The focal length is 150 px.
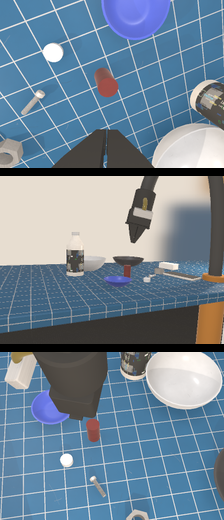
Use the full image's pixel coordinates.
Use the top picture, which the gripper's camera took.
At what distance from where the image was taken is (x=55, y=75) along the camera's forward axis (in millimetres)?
220

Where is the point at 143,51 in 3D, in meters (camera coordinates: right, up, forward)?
(0.050, 0.052, 0.234)

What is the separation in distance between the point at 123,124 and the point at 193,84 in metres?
0.150

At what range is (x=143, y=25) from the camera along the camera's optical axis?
213 mm

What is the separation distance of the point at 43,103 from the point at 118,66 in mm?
132

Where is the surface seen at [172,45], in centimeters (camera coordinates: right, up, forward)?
(9.8, 6.2, 24.1)

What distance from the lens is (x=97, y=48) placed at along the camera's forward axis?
0.219 meters

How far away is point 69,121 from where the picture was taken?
0.252 metres

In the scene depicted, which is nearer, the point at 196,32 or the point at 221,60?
the point at 196,32

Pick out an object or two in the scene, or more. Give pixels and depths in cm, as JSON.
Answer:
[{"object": "bolt", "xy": [33, 101], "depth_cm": 21.8}, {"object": "bowl", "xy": [135, 12], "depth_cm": 20.8}, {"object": "cap", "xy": [53, 52], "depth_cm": 19.6}, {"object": "nut", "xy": [5, 158], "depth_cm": 24.3}, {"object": "cylinder", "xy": [106, 82], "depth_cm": 18.5}]

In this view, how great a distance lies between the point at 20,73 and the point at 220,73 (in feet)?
1.128

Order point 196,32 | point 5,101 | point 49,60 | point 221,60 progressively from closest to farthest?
point 49,60
point 5,101
point 196,32
point 221,60

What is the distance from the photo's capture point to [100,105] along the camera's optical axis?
253 millimetres

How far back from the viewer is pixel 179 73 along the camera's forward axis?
0.862 feet

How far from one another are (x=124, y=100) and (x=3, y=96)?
18.6 centimetres

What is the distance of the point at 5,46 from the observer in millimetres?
194

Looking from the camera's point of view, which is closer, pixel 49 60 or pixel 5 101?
pixel 49 60

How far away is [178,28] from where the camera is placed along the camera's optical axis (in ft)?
0.764
